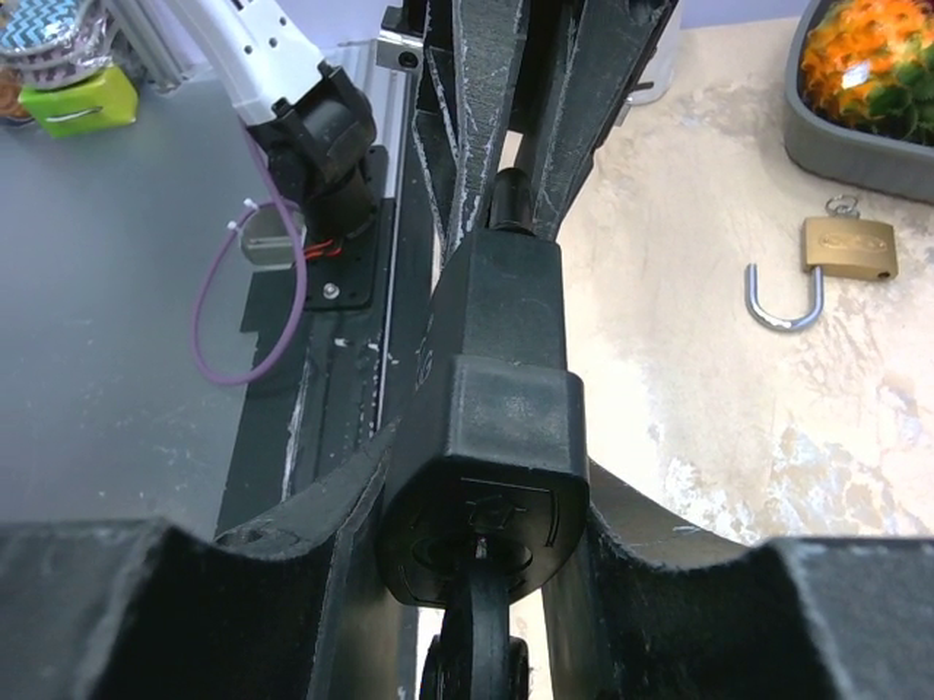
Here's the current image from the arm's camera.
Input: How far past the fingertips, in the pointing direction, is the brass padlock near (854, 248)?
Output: Approx. 27.7 centimetres
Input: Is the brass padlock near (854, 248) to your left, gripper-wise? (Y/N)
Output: N
